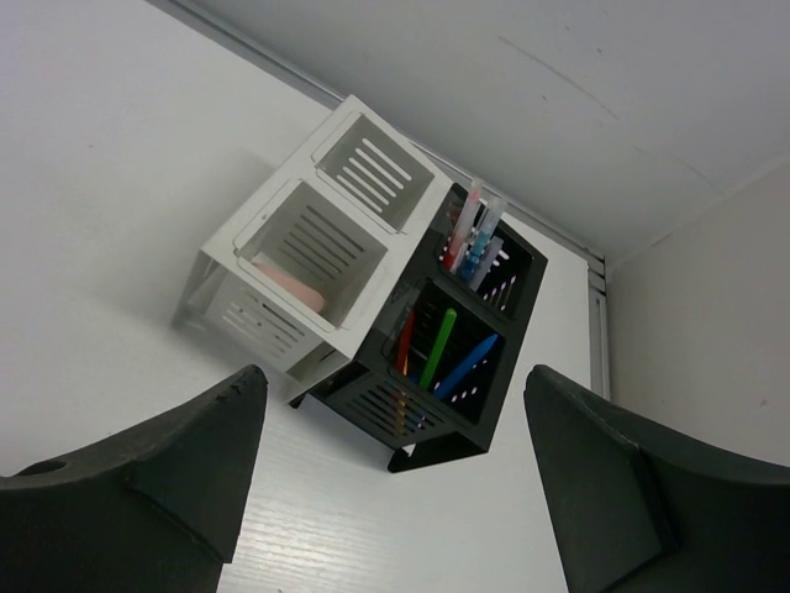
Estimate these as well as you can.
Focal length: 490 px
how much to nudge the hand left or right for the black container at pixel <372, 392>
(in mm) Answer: 17mm to the left
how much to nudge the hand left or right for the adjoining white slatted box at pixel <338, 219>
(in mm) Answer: 39mm to the left
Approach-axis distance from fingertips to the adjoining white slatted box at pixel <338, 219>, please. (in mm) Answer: 181mm
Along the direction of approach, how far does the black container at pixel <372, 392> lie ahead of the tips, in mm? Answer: 96mm
